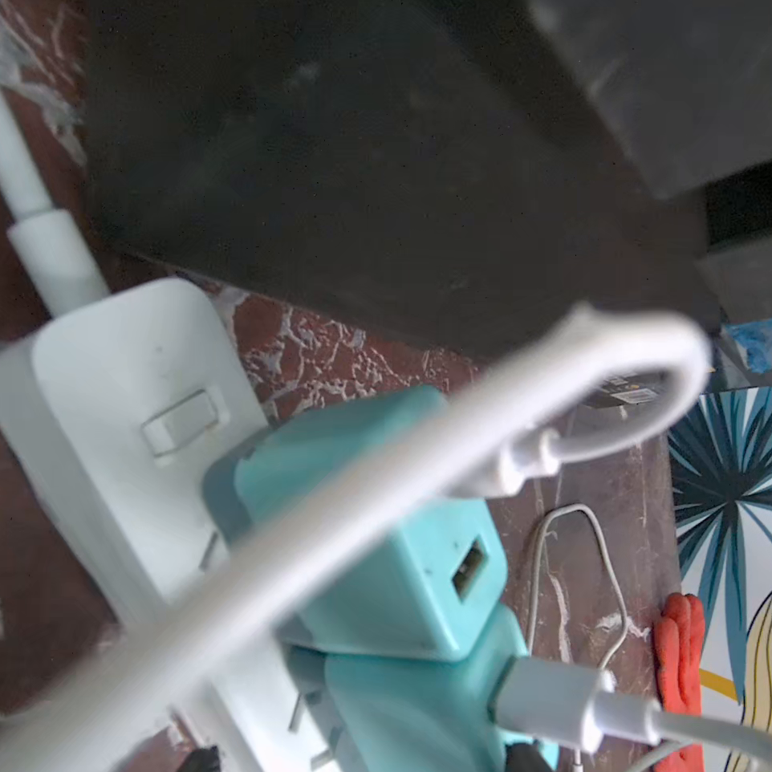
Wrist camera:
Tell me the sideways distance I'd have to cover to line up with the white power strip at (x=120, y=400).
Probably 1.7 inches left.
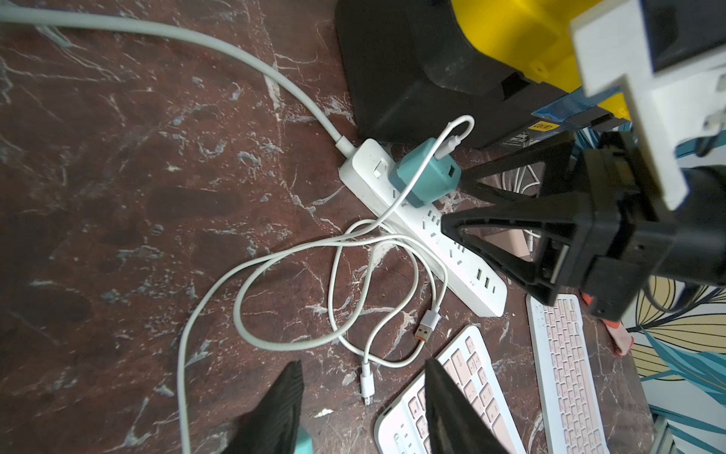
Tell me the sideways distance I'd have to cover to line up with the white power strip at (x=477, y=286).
Probably 4.7 inches right.
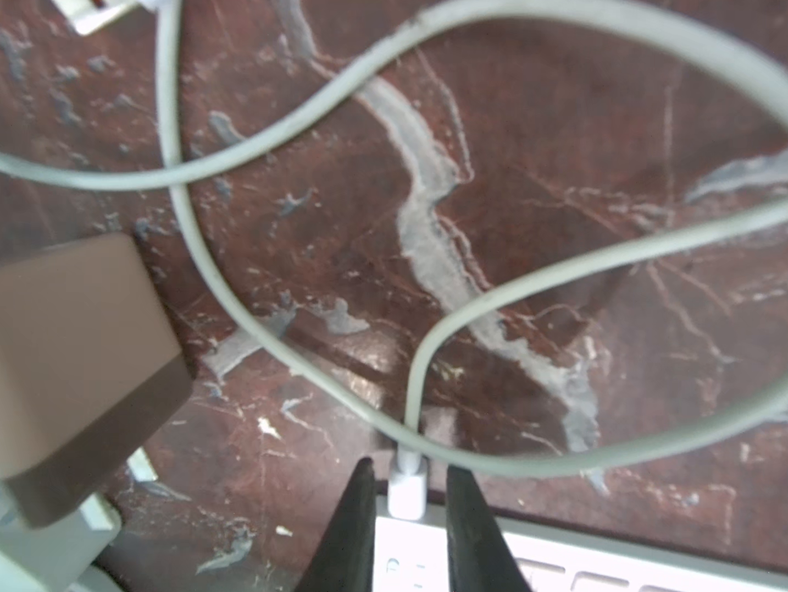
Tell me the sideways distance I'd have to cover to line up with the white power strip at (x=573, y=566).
Probably 1.8 inches right.
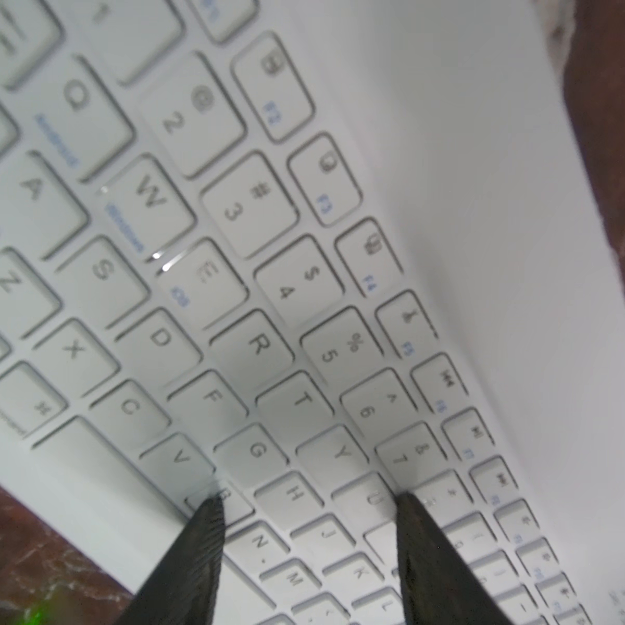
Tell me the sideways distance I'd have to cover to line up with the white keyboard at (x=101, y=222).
Probably 1.6 inches left.
